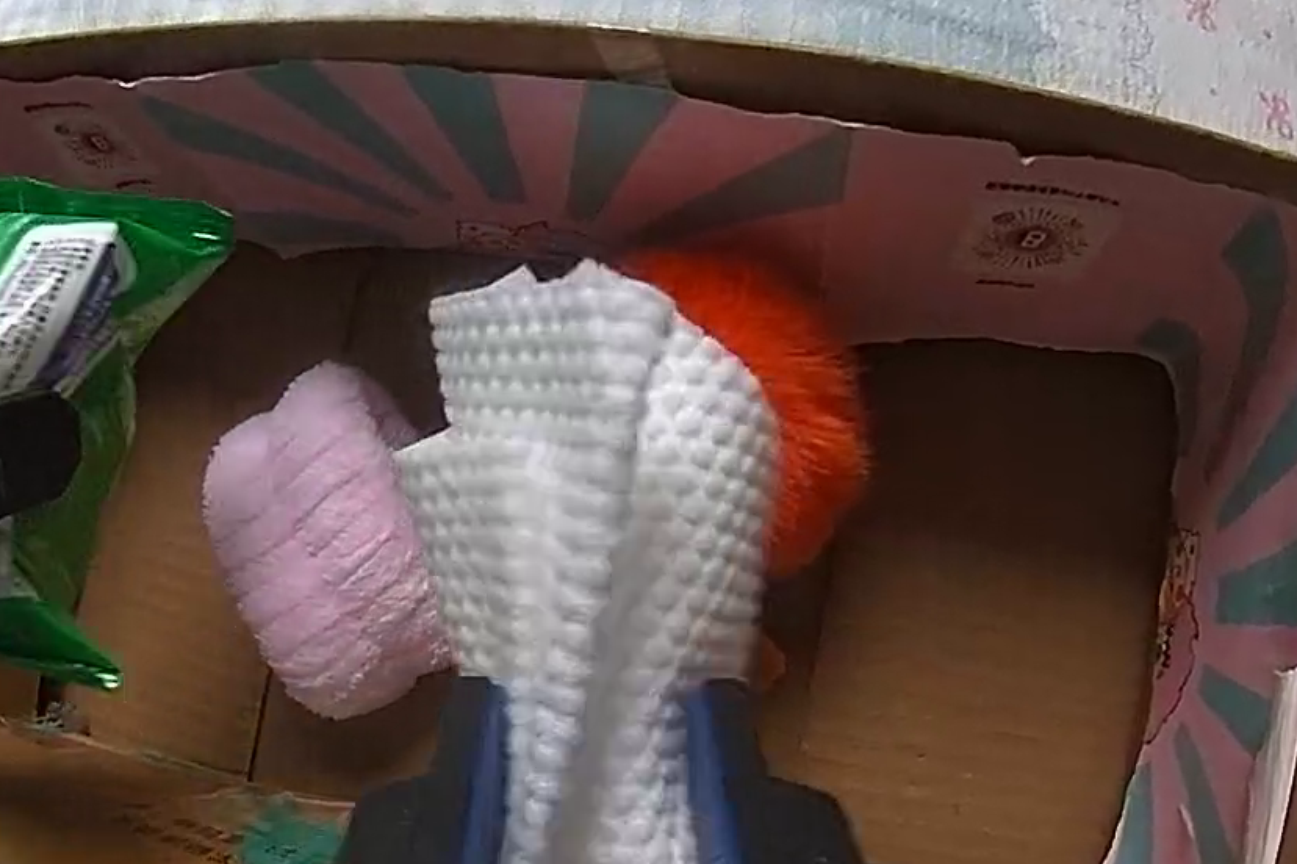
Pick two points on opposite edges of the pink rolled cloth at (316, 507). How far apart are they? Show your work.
Real span: about 7.5 cm
Endpoints: (280, 397), (383, 706)
Span in pixels = sqrt((383 - 280)^2 + (706 - 397)^2) = 326 px
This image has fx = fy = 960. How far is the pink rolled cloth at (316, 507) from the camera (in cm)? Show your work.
Depth = focal length * real span / span in pixels = 960 * 7.5 / 326 = 22.1 cm
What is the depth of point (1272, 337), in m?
0.154
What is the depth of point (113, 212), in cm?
15.9
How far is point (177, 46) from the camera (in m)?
0.173
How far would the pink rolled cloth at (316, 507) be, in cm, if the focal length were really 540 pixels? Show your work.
Depth = focal length * real span / span in pixels = 540 * 7.5 / 326 = 12.4 cm
